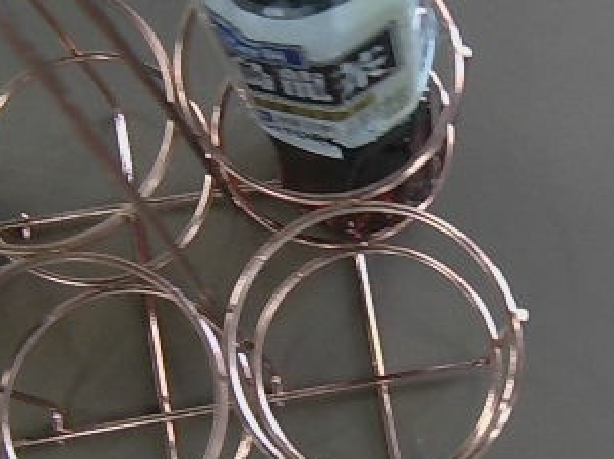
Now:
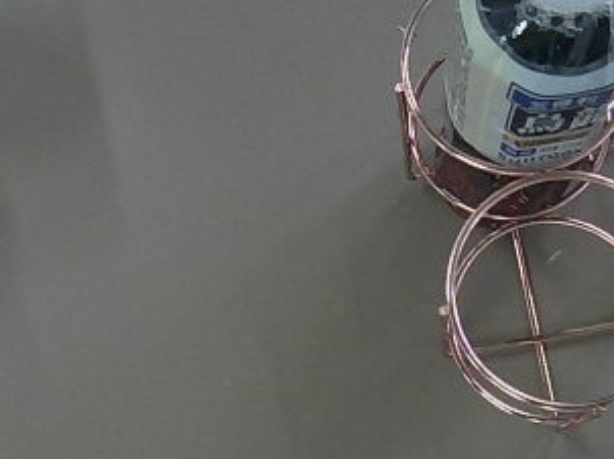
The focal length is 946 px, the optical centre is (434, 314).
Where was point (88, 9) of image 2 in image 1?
out of view
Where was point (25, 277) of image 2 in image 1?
out of view
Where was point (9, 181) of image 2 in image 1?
out of view
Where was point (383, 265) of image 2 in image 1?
out of view
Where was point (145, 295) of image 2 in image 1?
out of view
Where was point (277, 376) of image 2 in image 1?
out of view
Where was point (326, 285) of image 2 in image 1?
out of view
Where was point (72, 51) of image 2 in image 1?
out of view
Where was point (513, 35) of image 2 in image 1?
out of view
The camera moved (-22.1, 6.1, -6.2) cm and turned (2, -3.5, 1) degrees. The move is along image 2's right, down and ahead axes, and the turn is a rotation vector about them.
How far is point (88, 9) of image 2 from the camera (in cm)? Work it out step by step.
Match in image 1: out of view, so can't triangulate
Estimated depth ≈ 48.2 cm
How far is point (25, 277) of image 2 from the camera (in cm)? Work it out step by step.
Match in image 1: out of view, so can't triangulate
Estimated depth ≈ 45.6 cm
